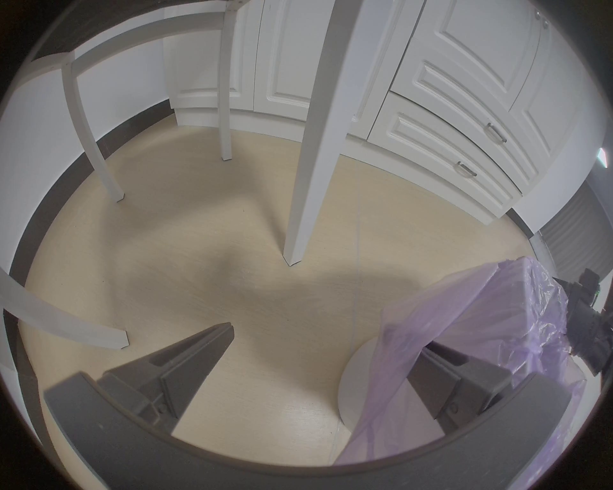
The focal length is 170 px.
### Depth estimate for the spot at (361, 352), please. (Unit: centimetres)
22.8 centimetres

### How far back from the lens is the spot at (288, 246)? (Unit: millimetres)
253 millimetres

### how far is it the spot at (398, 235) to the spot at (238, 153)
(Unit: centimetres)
51.5 centimetres

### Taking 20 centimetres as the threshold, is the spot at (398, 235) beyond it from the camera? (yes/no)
Yes

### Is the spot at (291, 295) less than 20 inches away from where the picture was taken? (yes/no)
Yes

